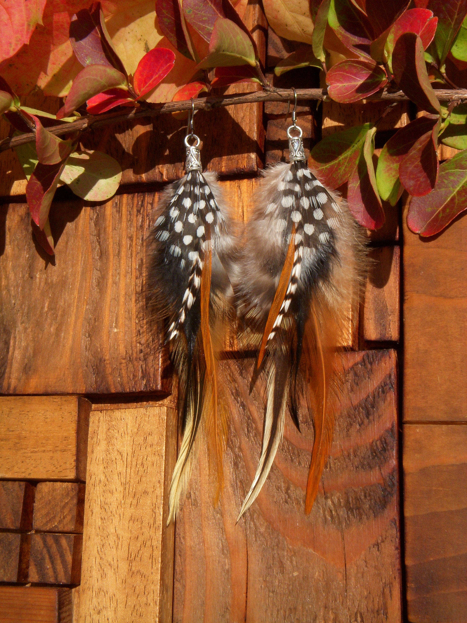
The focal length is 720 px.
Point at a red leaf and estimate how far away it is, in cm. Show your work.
Position in the image: (365, 189)
Endpoints: (367, 133), (369, 228)
Size in pixels = √((369 − 367)² + (228 − 133)²) = 95 px
Physical size ≈ 2.9 cm
Distance from the camera = focal length × physical size ÷ size in pixels = 720 × 2.9 ÷ 95 = 22.0 cm
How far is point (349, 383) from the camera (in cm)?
22.3
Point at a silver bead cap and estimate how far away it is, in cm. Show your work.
Position in the image: (296, 144)
Endpoints: (293, 124), (297, 160)
Size in pixels = √((297 − 293)² + (160 − 124)²) = 36 px
Physical size ≈ 1.1 cm
Distance from the camera = focal length × physical size ÷ size in pixels = 720 × 1.1 ÷ 36 = 22.0 cm
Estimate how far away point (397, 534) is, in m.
0.212
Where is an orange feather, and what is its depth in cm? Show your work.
Position in the image: (278, 296)
Endpoints: (256, 372), (294, 223)
Size in pixels = √((294 − 256)² + (372 − 223)²) = 154 px
Physical size ≈ 4.7 cm
Distance from the camera = focal length × physical size ÷ size in pixels = 720 × 4.7 ÷ 154 = 22.0 cm
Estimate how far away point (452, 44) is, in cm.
20.9
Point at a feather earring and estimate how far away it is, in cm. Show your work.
Position in the image: (296, 301)
Endpoints: (293, 111), (306, 510)
Size in pixels = √((306 − 293)² + (510 − 111)²) = 399 px
Physical size ≈ 12.3 cm
Distance from the camera = focal length × physical size ÷ size in pixels = 720 × 12.3 ÷ 399 = 22.2 cm
